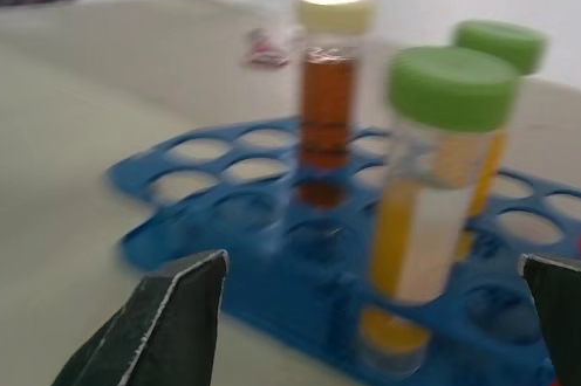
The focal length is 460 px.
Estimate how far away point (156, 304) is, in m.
0.069
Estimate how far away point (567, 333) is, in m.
0.085
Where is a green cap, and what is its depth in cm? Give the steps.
Location: (453, 89)
Endpoints: (388, 75), (512, 101)
Span in pixels = √((512 - 388)² + (101 - 75)²) = 127 px
Actual span ≈ 3.2 cm
Distance = focal length × actual span / span in pixels = 460 × 3.2 / 127 = 11.6 cm
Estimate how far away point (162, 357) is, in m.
0.066
